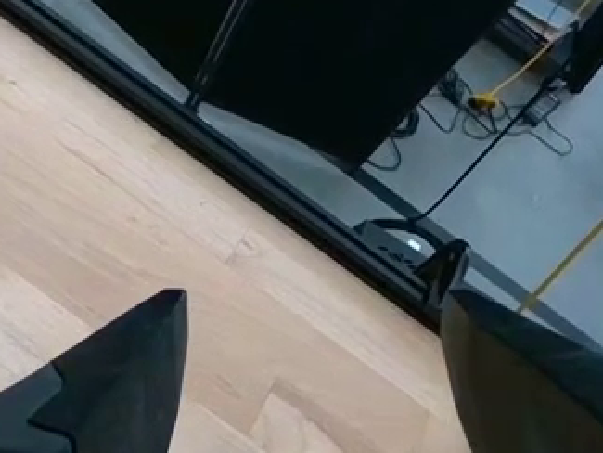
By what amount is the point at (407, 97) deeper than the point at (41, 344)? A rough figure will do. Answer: 130 centimeters
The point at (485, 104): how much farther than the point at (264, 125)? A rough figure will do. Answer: 75 centimeters
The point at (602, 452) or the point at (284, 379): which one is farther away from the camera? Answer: the point at (284, 379)
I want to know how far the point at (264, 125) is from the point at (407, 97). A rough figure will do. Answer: 41 centimeters
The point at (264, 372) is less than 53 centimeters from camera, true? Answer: yes
